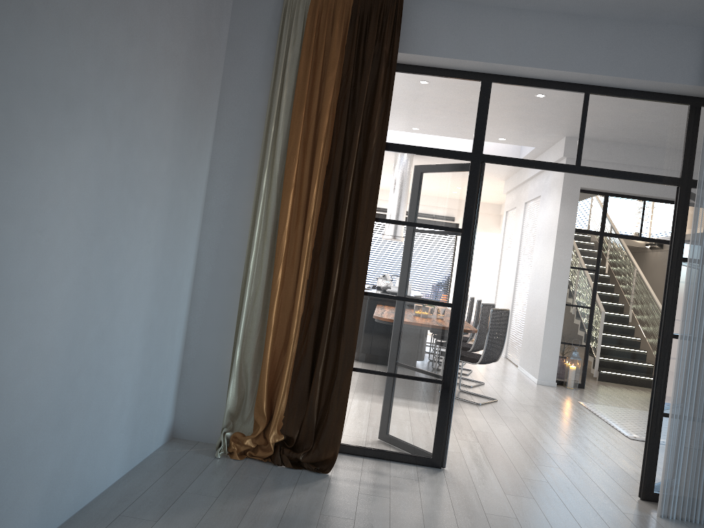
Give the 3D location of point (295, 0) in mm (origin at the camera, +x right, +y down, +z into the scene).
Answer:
(-375, -1637, 4027)

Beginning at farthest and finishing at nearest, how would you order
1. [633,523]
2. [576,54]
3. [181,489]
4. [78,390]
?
[576,54]
[633,523]
[181,489]
[78,390]

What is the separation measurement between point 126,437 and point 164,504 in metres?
0.47

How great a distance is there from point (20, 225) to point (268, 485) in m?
2.04

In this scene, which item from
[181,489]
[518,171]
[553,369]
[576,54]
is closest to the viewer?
[181,489]

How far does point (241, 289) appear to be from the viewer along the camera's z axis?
3.95 metres

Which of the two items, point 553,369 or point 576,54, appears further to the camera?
point 553,369

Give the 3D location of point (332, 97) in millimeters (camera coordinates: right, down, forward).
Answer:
(-127, -975, 3962)

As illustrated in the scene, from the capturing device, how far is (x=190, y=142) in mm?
3627

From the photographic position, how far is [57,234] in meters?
2.33

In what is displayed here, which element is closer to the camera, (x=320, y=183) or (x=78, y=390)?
(x=78, y=390)

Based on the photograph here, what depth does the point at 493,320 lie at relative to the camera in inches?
252

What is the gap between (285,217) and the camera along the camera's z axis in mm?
3892

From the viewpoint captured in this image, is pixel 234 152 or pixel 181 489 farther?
pixel 234 152

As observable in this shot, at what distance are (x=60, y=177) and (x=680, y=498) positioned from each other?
153 inches

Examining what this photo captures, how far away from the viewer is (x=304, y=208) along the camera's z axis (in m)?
3.92

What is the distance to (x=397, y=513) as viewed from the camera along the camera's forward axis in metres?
3.27

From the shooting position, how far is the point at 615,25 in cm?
391

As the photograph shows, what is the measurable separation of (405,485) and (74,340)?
7.08 ft

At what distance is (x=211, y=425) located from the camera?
400 cm

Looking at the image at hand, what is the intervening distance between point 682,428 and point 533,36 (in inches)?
104

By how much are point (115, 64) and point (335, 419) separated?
7.63ft

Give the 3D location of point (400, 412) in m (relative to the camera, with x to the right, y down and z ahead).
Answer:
(0.33, 1.12, 4.14)
